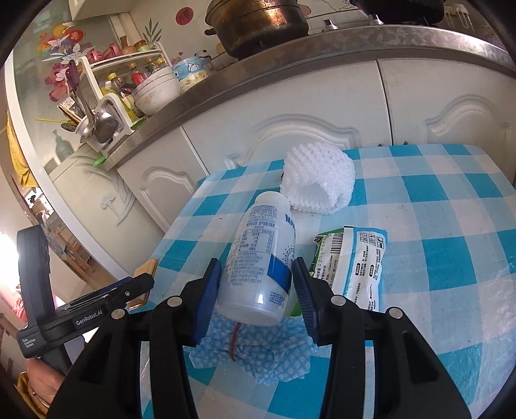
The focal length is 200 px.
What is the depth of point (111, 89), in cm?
36.4
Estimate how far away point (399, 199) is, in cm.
19.2
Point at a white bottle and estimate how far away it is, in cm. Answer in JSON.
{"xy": [255, 281], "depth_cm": 9.4}
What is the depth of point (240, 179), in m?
0.38
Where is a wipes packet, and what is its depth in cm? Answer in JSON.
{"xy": [348, 256], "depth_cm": 14.8}
